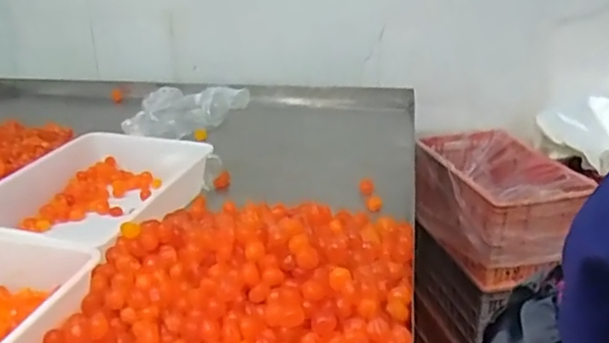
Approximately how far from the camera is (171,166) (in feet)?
3.979

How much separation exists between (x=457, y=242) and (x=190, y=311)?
1033 mm

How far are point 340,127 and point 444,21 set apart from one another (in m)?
0.403

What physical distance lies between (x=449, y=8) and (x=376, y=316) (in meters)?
1.077

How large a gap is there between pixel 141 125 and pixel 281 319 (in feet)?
2.187

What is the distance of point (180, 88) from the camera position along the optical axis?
1646 millimetres

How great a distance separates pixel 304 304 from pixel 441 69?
3.494ft

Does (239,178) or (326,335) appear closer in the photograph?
(326,335)

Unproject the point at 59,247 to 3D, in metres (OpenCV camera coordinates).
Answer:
(-0.358, 0.110, 0.847)

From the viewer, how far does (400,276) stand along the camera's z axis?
0.885 m

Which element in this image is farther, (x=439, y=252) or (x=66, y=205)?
(x=439, y=252)

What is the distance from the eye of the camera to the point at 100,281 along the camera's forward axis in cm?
84.1

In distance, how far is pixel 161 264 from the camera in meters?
0.839

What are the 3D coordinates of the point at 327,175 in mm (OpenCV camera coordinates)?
(55, 9, 1441)

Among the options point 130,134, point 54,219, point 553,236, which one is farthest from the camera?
point 553,236

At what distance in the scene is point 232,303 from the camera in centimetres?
79.7

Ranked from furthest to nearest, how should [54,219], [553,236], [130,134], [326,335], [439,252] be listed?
[439,252], [553,236], [130,134], [54,219], [326,335]

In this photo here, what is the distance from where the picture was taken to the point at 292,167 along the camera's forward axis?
1.458 meters

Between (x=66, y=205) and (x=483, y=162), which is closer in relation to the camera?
(x=66, y=205)

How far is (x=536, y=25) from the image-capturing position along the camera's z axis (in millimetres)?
1604

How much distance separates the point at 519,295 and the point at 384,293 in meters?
0.482

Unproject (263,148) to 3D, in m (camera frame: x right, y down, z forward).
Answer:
(-0.105, -0.057, 1.488)

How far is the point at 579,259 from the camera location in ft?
0.922
